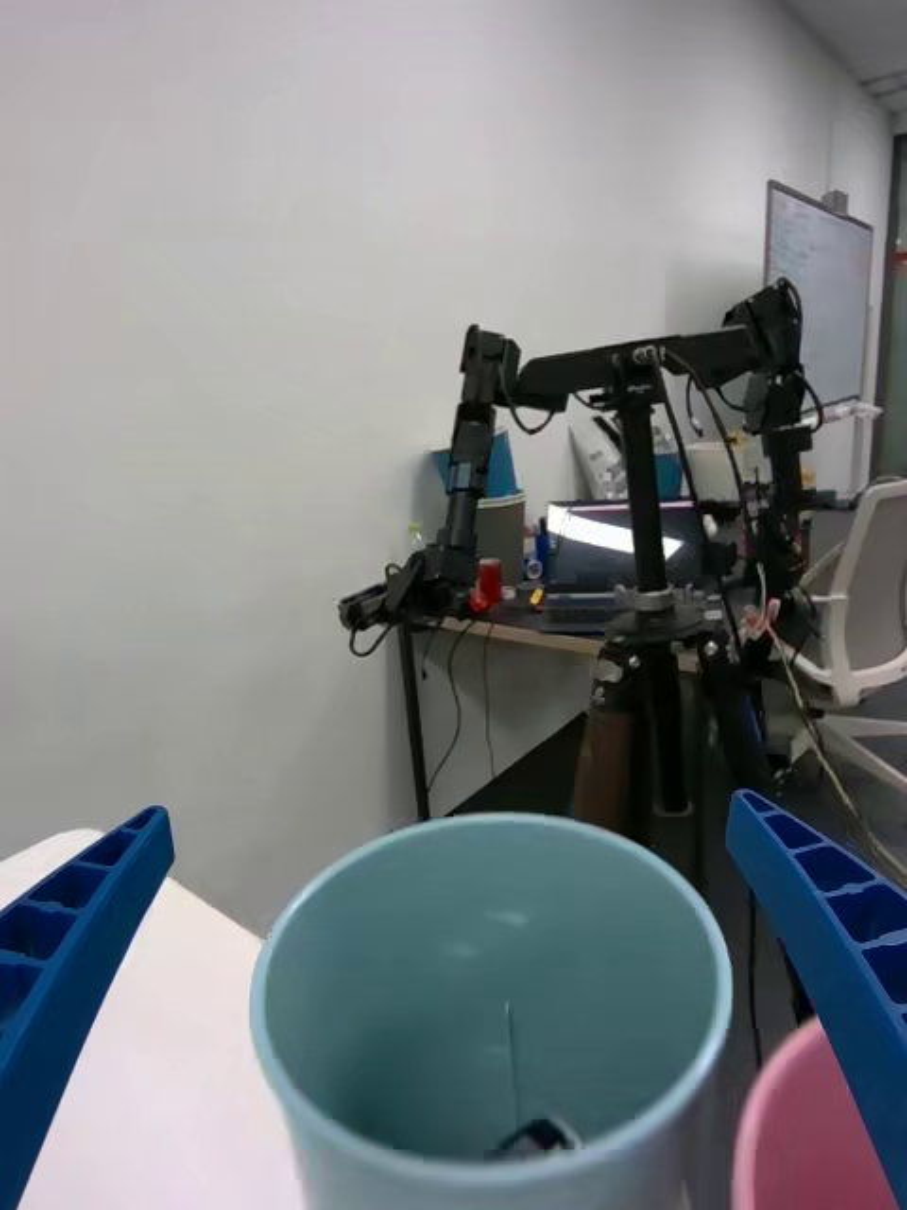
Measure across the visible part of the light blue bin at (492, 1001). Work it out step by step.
Actual span ≈ 15.3 cm
Edges: (250, 1012), (730, 1012)
Span in the image = 730 - 250 = 480 px
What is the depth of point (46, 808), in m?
1.286
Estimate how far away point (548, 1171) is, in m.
0.186
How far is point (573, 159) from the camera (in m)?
2.264
